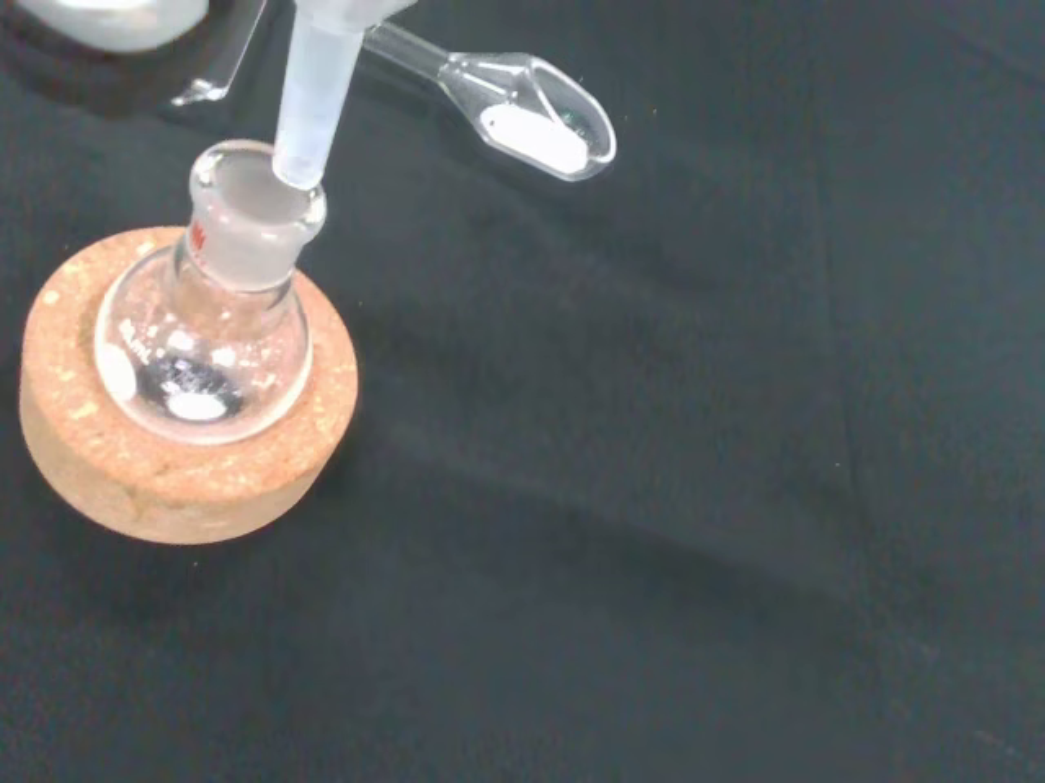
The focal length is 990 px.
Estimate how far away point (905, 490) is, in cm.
38.4
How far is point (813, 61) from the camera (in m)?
0.517
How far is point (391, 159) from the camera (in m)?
0.348
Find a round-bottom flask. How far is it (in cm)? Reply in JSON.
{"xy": [201, 333], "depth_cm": 22.3}
